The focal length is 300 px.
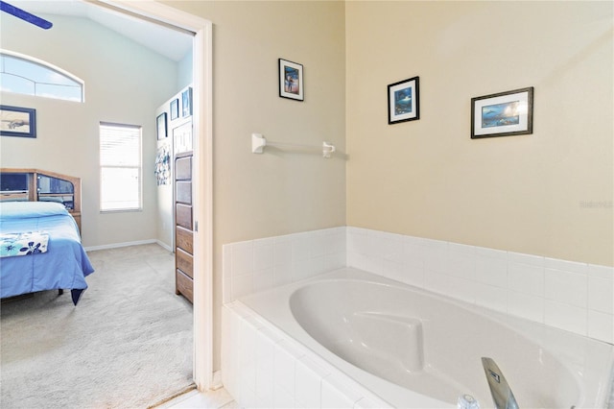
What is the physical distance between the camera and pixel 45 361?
1964 millimetres

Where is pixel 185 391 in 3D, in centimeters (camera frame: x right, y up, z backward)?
(-67, -103, -167)

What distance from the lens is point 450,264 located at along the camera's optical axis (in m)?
1.72

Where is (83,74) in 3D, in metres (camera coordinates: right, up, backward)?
(-3.45, 2.01, -4.68)

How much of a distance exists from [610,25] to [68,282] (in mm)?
3801

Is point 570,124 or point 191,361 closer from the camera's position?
point 570,124

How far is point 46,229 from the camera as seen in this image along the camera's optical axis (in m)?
3.04

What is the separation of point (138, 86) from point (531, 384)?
20.0 feet

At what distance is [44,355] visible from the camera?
6.64ft

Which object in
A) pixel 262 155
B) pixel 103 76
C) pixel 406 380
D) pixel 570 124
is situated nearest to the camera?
pixel 570 124

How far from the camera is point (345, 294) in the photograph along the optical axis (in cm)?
199

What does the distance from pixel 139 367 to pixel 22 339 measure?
3.53ft

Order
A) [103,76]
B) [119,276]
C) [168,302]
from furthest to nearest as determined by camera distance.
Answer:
1. [103,76]
2. [119,276]
3. [168,302]

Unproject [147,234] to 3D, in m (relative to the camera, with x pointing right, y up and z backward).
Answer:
(-2.85, -0.54, -5.39)

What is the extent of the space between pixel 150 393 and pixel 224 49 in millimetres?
1943

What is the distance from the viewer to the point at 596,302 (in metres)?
1.26

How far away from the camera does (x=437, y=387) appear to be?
4.89ft

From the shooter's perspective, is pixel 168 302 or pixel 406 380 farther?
pixel 168 302

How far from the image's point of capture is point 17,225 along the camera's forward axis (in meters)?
3.26

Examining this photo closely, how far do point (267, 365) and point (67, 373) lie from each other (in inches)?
55.9

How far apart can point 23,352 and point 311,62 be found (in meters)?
2.78

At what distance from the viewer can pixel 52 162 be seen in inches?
176
